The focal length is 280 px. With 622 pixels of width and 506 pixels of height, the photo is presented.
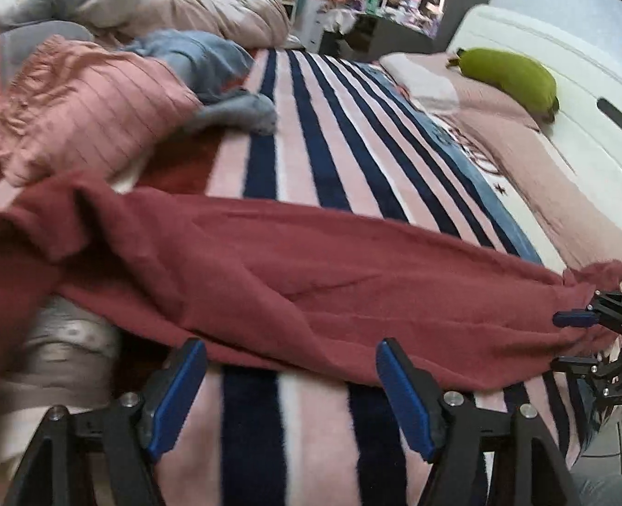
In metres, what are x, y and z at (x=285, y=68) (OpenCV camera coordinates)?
(-0.064, -0.537, 0.695)

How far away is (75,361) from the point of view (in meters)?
0.081

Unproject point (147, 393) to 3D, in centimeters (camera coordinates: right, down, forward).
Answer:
(-5.0, 4.3, 6.9)

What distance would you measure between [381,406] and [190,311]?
124mm

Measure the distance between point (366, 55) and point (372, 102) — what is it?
861mm

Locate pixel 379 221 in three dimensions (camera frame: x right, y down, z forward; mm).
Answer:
(61, -28, 246)

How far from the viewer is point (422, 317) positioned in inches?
7.56

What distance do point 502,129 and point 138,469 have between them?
84.4 cm

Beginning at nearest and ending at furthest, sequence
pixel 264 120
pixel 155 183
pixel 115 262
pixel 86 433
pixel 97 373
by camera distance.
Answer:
pixel 86 433
pixel 97 373
pixel 115 262
pixel 155 183
pixel 264 120

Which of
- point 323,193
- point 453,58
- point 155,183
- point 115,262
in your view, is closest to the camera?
point 115,262

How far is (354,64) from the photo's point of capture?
1.005 m

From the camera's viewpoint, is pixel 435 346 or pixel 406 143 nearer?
pixel 435 346

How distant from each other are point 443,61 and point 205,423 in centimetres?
130.4

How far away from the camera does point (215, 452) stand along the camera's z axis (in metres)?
0.108

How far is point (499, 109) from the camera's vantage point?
637 millimetres

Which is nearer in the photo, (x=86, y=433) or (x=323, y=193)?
(x=86, y=433)

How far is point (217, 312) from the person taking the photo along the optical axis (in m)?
0.145

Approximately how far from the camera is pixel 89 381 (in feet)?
0.275

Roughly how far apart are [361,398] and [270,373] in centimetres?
5.6

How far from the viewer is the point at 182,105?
0.732 feet

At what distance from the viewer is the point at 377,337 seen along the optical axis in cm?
17.4

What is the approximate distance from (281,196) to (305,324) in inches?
5.63

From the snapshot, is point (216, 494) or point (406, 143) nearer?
point (216, 494)
